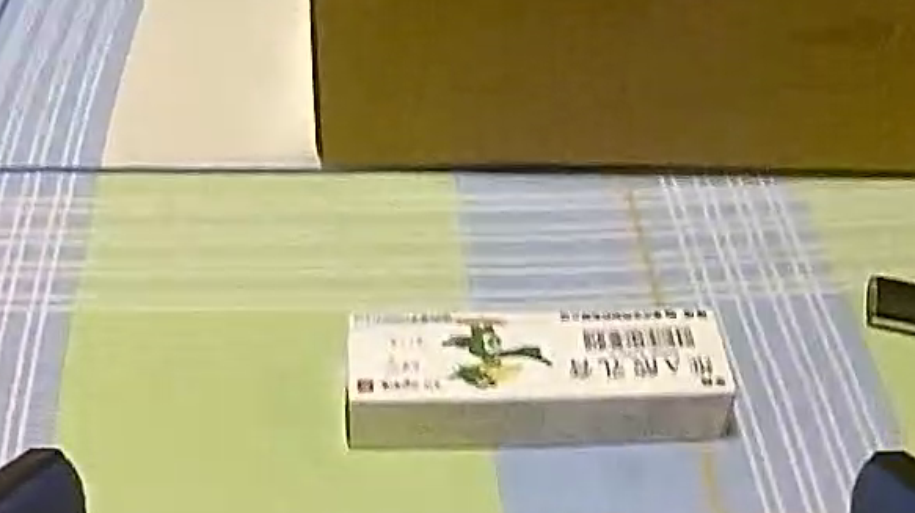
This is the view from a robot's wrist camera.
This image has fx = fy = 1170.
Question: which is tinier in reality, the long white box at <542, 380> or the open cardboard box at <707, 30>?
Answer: long white box

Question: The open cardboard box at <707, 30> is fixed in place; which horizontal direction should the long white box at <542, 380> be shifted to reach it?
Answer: right

